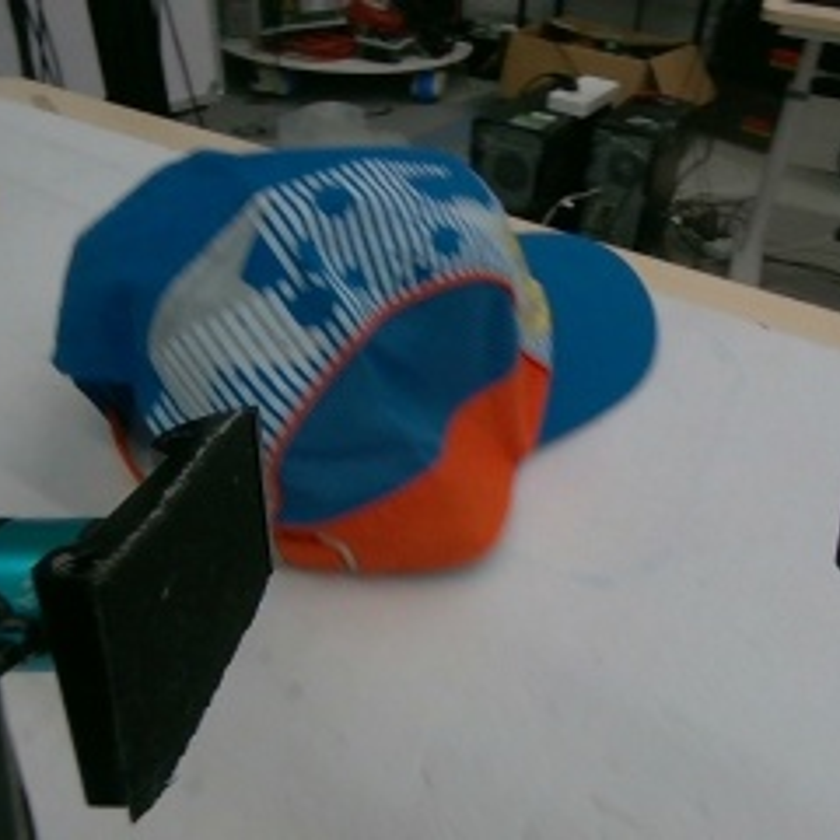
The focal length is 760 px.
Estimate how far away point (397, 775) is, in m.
0.191
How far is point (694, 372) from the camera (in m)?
0.345
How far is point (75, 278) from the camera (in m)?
0.230
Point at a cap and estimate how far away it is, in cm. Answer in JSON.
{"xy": [330, 351], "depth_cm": 20.4}
